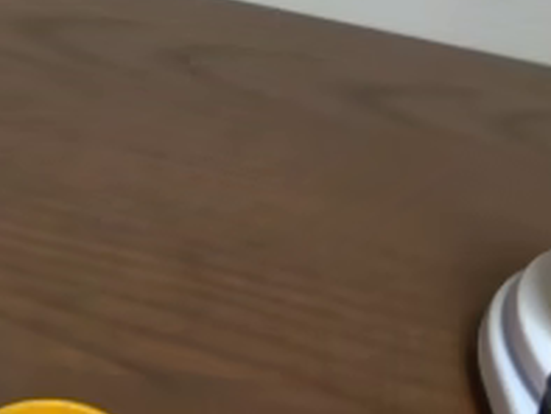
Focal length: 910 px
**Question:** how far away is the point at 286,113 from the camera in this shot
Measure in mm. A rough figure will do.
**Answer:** 505 mm

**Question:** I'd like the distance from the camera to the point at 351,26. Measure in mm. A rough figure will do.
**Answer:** 627 mm

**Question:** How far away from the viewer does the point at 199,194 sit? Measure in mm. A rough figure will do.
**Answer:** 420 mm

